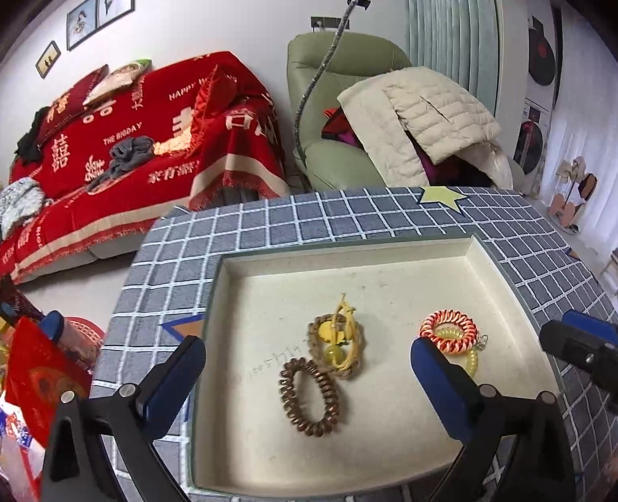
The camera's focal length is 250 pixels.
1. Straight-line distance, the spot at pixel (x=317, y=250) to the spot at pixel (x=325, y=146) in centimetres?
58.9
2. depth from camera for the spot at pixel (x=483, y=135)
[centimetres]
49.5
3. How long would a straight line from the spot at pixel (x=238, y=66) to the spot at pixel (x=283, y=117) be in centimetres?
45.0
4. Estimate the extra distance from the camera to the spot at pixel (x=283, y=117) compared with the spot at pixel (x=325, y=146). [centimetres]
66.2
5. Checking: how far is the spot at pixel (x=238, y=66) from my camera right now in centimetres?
110.9
